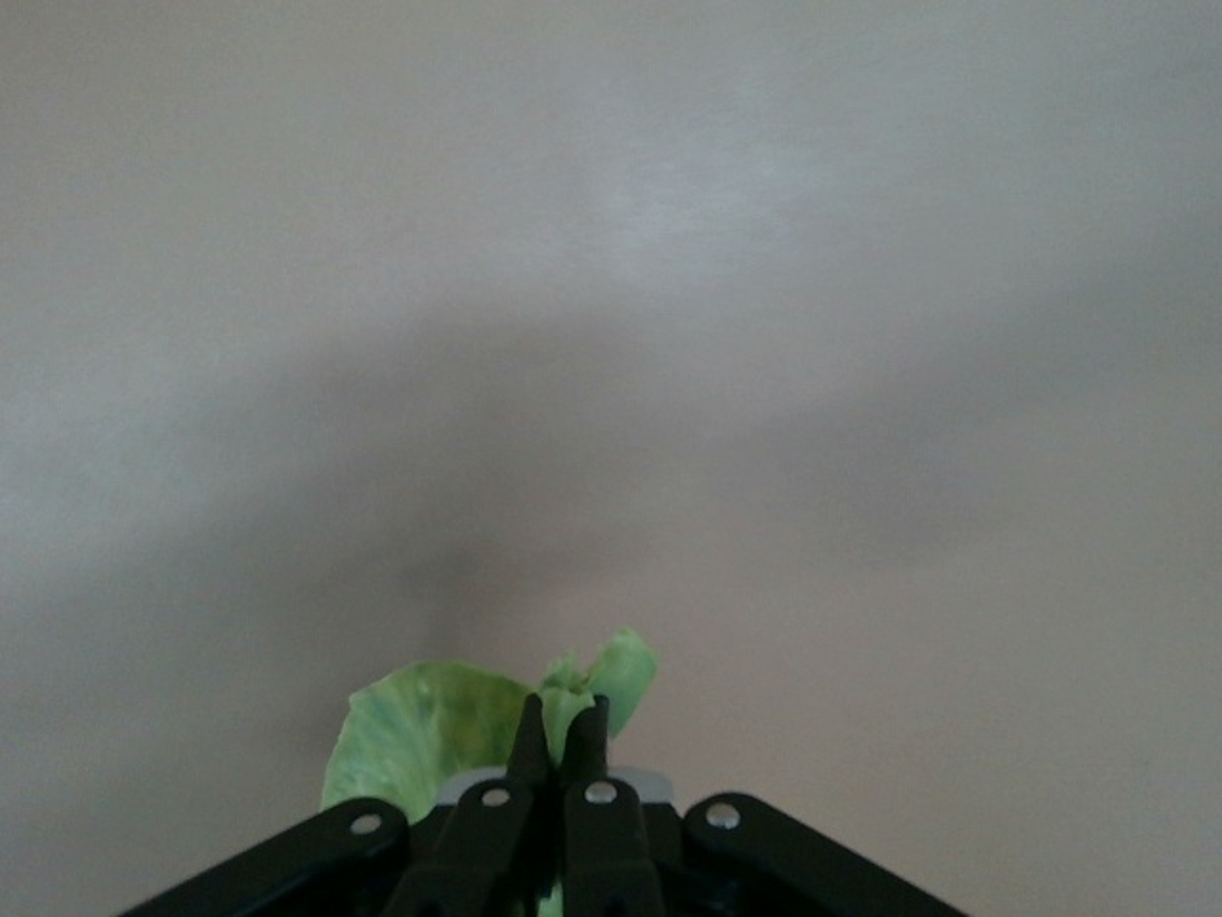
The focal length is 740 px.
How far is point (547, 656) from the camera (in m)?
0.36
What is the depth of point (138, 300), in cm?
31.1
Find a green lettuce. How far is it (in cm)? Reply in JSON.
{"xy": [411, 738], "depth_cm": 16.5}
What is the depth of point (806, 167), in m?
0.31
